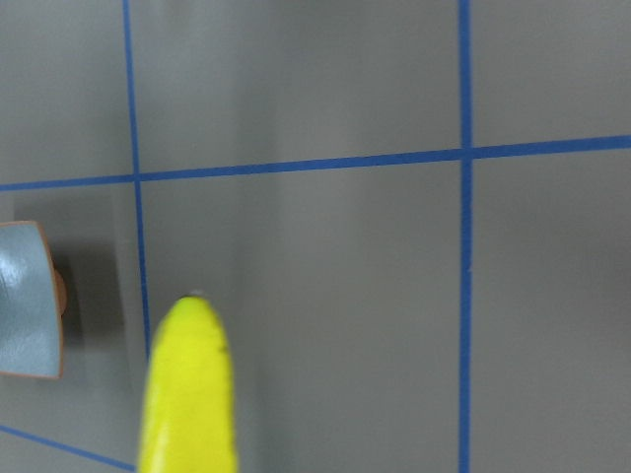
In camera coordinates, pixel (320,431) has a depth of 50 cm.
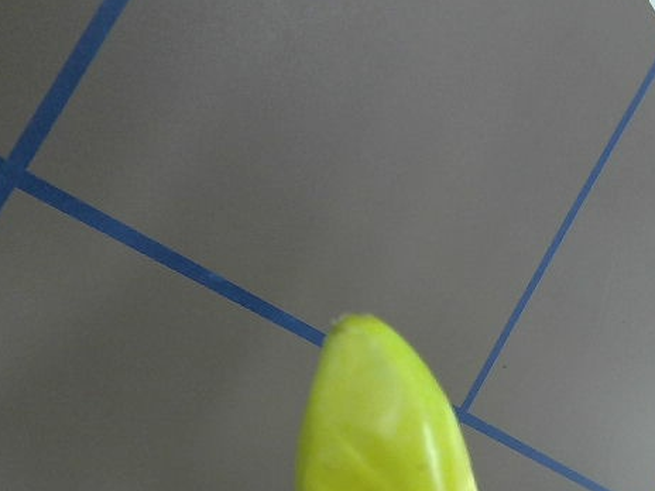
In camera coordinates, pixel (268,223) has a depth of 43 cm.
